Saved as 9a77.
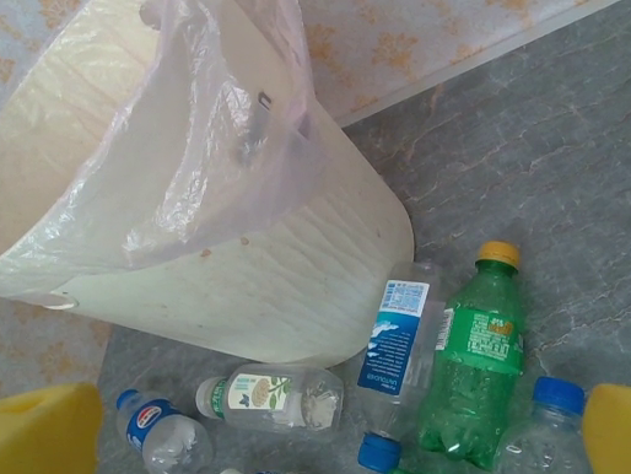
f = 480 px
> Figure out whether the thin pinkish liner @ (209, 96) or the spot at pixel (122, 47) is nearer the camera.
the thin pinkish liner @ (209, 96)
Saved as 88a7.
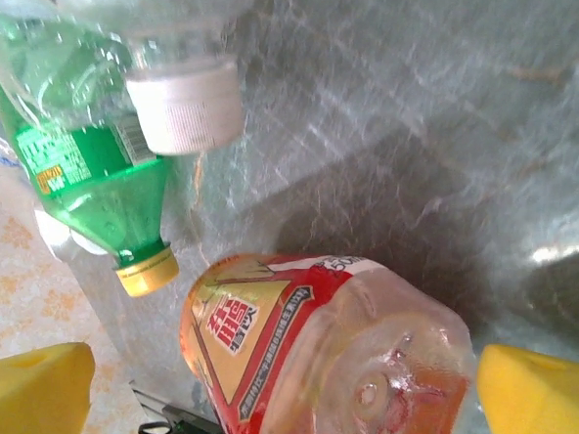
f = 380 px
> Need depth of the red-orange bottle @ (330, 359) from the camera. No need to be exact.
3 inches
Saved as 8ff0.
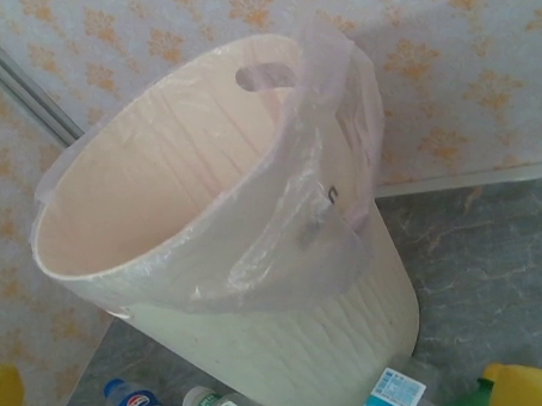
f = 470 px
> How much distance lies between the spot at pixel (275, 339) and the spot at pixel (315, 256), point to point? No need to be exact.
4 inches
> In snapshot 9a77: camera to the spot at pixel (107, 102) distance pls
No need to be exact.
18 inches
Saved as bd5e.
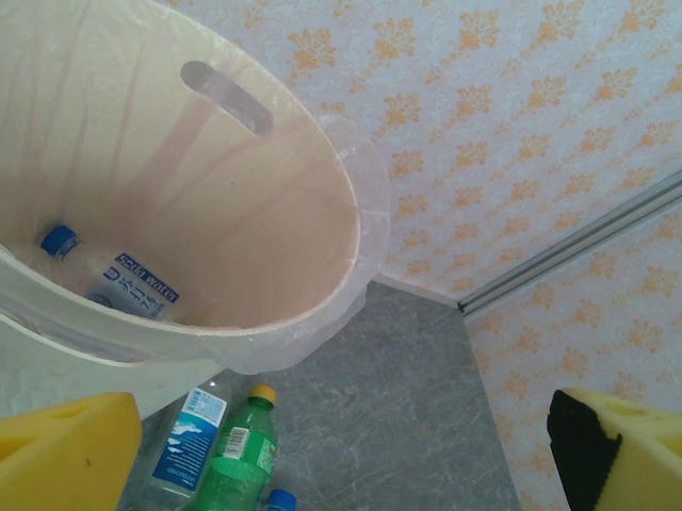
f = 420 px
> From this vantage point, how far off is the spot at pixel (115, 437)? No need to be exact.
3 inches
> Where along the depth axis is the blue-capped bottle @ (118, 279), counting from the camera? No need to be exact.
17 inches
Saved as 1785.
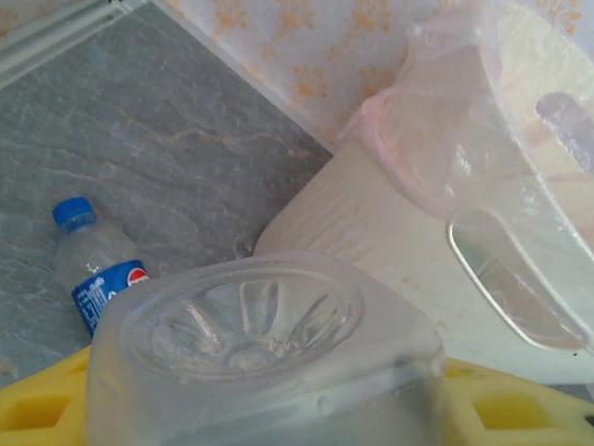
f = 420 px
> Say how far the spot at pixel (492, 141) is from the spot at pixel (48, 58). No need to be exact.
17 inches
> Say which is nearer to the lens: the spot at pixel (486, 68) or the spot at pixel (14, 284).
the spot at pixel (486, 68)
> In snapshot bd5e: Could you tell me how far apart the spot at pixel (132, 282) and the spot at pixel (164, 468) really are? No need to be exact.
7 inches
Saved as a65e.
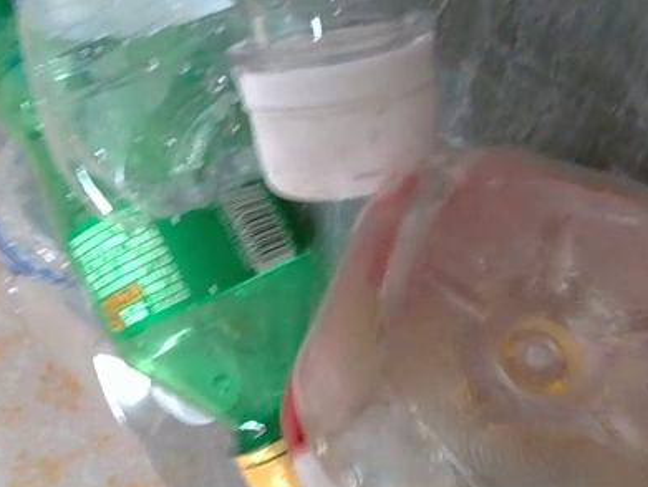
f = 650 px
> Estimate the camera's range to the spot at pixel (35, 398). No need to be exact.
27 inches
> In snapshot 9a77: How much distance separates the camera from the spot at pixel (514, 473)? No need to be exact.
11 inches
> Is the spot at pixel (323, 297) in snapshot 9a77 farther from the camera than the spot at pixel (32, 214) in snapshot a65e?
yes
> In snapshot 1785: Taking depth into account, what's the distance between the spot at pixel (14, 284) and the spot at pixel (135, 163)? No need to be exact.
6 inches
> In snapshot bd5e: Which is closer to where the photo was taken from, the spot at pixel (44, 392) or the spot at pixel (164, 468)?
the spot at pixel (44, 392)
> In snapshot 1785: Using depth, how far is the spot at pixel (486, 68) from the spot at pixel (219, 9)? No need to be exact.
18 inches
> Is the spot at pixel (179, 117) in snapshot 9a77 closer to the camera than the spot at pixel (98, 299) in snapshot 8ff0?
yes
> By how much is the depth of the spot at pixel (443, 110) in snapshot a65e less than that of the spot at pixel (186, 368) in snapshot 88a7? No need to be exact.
9 inches
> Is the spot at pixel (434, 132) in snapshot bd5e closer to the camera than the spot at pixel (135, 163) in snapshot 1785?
no
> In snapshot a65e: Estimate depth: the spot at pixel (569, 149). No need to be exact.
4 inches
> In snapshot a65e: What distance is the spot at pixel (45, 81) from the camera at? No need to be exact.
5 inches
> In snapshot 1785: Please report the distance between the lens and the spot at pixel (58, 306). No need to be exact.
13 inches
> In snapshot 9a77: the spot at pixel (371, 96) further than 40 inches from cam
no
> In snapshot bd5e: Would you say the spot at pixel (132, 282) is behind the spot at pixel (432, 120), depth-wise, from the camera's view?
no
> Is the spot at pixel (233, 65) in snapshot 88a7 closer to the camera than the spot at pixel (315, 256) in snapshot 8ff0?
yes
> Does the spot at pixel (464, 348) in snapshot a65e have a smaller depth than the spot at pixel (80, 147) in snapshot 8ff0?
yes
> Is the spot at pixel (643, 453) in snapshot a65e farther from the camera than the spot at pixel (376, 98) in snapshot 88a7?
no
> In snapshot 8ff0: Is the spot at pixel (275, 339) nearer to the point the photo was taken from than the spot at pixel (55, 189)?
yes
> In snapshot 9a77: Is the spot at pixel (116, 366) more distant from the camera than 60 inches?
no
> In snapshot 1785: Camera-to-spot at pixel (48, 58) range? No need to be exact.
16 inches
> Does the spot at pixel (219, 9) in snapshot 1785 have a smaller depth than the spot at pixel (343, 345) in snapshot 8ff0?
no
